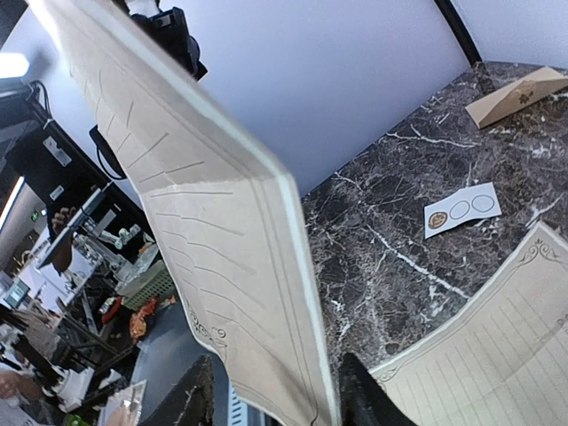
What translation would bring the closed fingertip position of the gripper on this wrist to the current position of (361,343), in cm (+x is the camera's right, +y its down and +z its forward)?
(10.4, 10.6, 24.3)

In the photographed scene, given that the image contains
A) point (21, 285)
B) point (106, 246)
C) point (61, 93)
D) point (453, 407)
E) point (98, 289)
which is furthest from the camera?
point (98, 289)

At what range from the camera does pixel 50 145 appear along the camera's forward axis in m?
0.76

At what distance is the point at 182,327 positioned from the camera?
677mm

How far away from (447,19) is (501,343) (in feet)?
2.61

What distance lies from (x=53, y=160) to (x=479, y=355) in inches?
42.67

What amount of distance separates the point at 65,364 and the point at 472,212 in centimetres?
305.3

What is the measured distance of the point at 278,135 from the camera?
72.7 centimetres

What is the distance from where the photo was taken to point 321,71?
66.6 cm

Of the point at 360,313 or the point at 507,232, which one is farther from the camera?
the point at 360,313

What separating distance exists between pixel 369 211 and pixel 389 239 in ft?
0.31

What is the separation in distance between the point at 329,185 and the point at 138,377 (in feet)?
2.17

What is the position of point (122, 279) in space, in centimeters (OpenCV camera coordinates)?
(-70.4, 30.0, 126.1)

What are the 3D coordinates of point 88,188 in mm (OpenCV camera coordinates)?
(-594, -80, 838)

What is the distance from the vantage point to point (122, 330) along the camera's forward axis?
3.28 metres

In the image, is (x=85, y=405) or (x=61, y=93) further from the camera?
(x=85, y=405)

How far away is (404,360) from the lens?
280 mm

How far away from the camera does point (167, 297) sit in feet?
2.79

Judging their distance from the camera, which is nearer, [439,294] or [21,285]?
[439,294]

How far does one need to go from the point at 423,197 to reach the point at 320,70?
40.5 centimetres

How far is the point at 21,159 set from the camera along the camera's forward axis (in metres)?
0.70

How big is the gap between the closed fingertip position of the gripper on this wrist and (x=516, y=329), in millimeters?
249

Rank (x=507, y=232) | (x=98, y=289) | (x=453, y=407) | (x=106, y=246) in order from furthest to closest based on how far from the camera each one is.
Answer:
(x=98, y=289), (x=106, y=246), (x=507, y=232), (x=453, y=407)

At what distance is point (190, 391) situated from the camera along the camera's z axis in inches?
2.71

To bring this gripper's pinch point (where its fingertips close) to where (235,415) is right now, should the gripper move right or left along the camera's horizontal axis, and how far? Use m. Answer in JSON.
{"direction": "left", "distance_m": 0.057}

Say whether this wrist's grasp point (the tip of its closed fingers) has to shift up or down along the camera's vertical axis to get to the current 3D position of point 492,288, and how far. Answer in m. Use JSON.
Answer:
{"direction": "down", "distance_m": 0.022}

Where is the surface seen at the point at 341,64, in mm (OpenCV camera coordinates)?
(157, -359, 661)
